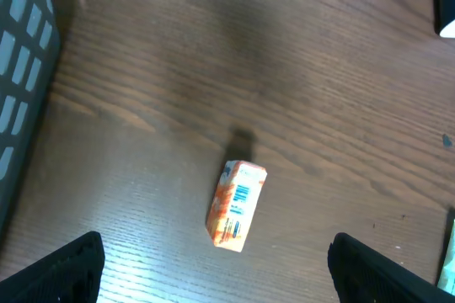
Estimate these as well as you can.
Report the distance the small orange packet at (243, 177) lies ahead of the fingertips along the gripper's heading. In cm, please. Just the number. 12.8
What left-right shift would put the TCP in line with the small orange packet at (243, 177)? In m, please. 0.025 to the right
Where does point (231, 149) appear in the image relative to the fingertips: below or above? above
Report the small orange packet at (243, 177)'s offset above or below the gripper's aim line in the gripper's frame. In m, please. 0.049 down
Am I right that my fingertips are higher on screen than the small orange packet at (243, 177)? no
